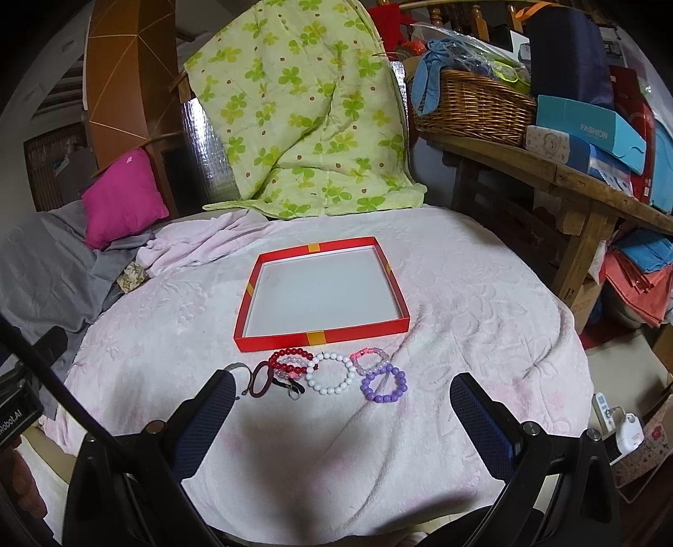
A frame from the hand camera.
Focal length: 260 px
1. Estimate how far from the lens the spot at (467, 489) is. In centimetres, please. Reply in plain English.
The range from the camera to the spot at (467, 489) is 20.0 cm.
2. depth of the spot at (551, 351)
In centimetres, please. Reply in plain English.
The camera is separated from the spot at (551, 351) by 30.5 cm.
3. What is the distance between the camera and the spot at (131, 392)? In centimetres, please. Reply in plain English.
Seen from the camera, the spot at (131, 392) lies at a depth of 32.6 cm.
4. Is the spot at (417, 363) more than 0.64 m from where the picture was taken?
no
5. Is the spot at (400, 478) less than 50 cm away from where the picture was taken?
yes
